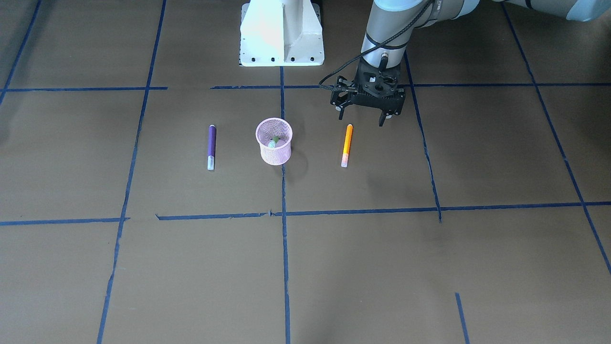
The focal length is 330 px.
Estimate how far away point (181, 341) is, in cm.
70.8
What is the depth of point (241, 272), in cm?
77.4
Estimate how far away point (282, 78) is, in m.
1.006
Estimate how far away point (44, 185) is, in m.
0.838
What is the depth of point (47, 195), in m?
0.827
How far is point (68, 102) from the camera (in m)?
0.943
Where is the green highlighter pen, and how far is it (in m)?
(275, 139), 0.894 m
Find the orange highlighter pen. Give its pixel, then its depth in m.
(349, 133), 0.931 m
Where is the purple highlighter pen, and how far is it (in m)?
(212, 145), 0.896 m
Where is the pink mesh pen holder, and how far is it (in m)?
(274, 134), 0.901 m
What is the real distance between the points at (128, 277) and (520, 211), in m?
0.987
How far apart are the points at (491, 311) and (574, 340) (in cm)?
19.5
